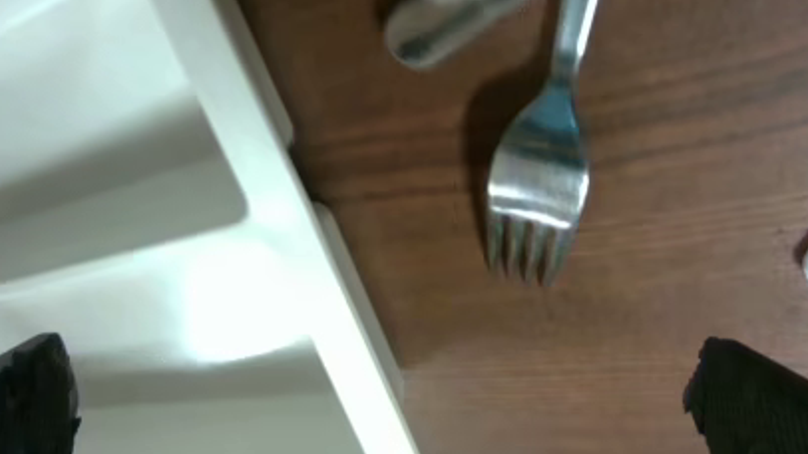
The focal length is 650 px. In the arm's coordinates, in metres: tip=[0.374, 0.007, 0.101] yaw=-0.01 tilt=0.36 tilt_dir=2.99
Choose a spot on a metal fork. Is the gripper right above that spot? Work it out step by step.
Metal fork: pixel (536, 188)
Going straight down, the gripper lands at: (510, 131)
Offset right in the picture ≈ 0.009 m
Offset up in the picture ≈ -0.016 m
Picture right, in the arm's axes = (cos(yaw), sin(yaw)) = (cos(-0.01), sin(-0.01)) = (1.000, -0.010)
Picture up, in the arm's axes = (-sin(yaw), cos(yaw)) = (0.010, 1.000)
Move = offset right × picture right + offset up × picture up = 0.009 × (1.000, -0.010) + (-0.016) × (0.010, 1.000) = (0.009, -0.016) m
Goal = tip + move = (0.374, 0.007) + (0.009, -0.016) = (0.383, -0.009) m
Distance to move = √(0.009² + (-0.016)²) = 0.018 m
Lined up (within 0.02 m)? 0.018 < 0.02, so yes
